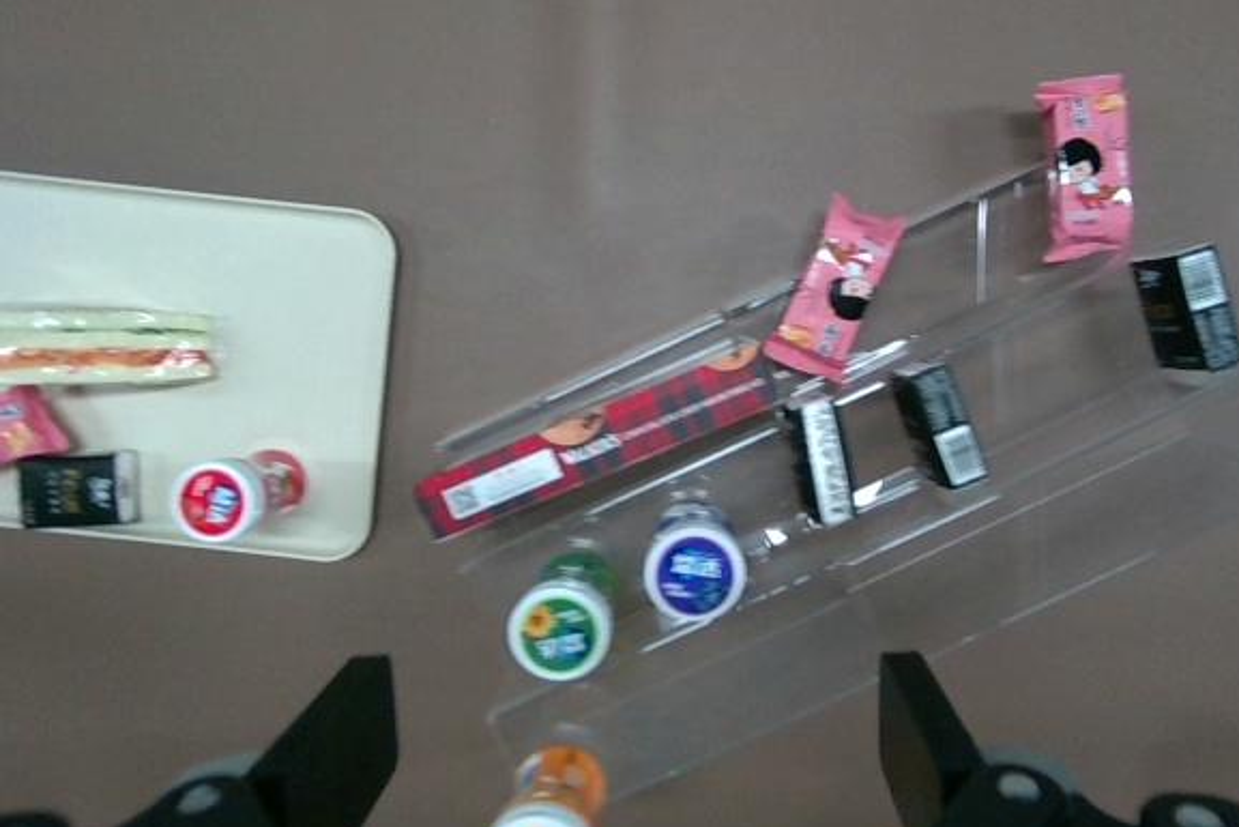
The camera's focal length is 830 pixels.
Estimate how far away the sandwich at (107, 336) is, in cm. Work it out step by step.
Real size: about 5.5 cm
Endpoints: (107, 308), (107, 383)
Size in the image = 383 - 308 = 75 px
Distance = focal length * real size / size in the image = 830 * 5.5 / 75 = 60.9 cm
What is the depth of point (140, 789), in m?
0.640
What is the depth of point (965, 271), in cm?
62.3
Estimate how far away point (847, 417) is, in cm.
62.3
